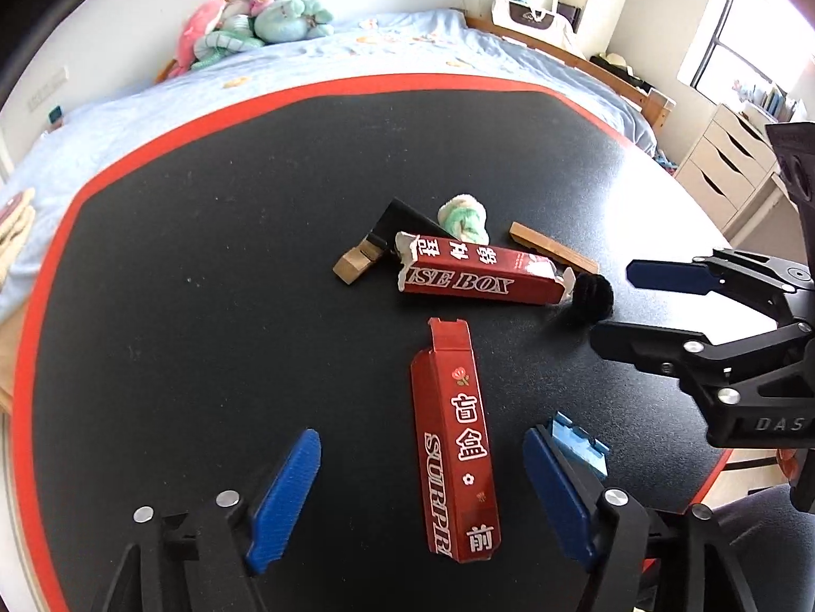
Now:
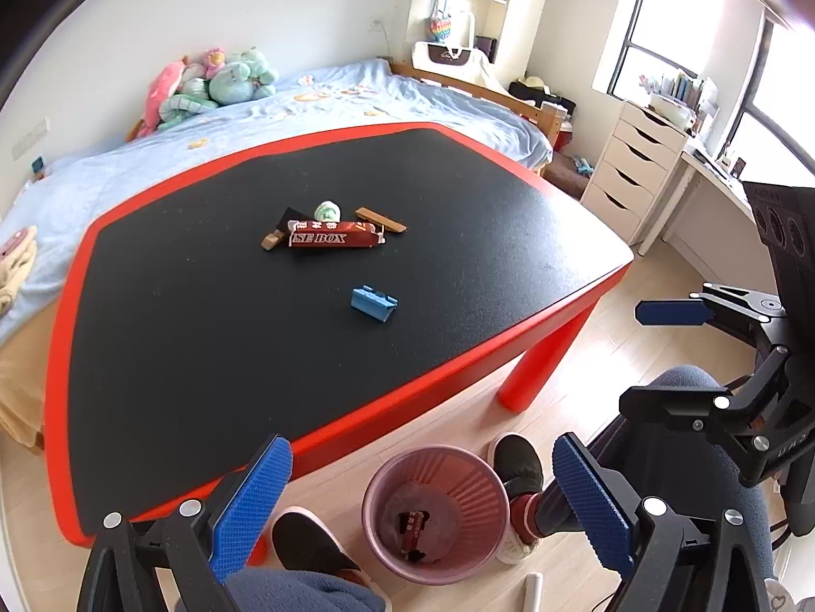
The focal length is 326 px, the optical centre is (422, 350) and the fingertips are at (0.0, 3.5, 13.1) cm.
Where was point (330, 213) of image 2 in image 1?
[472, 220]
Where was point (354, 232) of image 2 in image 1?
[529, 279]
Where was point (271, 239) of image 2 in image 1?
[354, 260]
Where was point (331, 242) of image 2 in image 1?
[483, 291]
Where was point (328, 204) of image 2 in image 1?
[467, 201]
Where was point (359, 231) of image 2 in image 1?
[539, 278]
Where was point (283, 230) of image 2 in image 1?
[381, 244]
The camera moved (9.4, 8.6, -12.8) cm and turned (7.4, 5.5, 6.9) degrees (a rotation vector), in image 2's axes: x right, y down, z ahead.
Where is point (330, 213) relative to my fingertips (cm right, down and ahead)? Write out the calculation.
Same point in image 1: (472, 220)
Lens distortion: too large to triangulate
Depth by eye ≈ 29.8 cm
Right of the camera ≈ -9.3 cm
Down from the camera ≈ -13.8 cm
Offset = (right, down, depth) − fingertips = (-9.3, -13.8, 29.8) − (0.0, 3.5, 13.1) = (-9.3, -17.3, 16.7) cm
Would the fingertips close on that exact spot? no
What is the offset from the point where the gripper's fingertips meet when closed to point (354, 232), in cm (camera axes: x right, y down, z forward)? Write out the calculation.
Same point in image 1: (529, 279)
Lens distortion: small
With the camera's turn undone = (529, 279) rotated by (-7.4, -5.5, -6.9) degrees = (487, 313)
Parallax in x = 487 − 354 = 133 px
Pixels from centre = 487 − 422 = 65 px
Depth = (focal length × move right − pixels from centre × move ahead) ÷ parallax = (326 × 9.4 − 65 × (-12.8)) ÷ 133 = (3064.4 − (-832)) ÷ 133 = 3896.4 ÷ 133 = 29.3 cm
Right of the camera ≈ -6.5 cm
Down from the camera ≈ -11.2 cm
Offset = (right, down, depth) − fingertips = (-6.5, -11.2, 29.3) − (0.0, 3.5, 13.1) = (-6.5, -14.7, 16.2) cm
Would the fingertips close on that exact spot? no
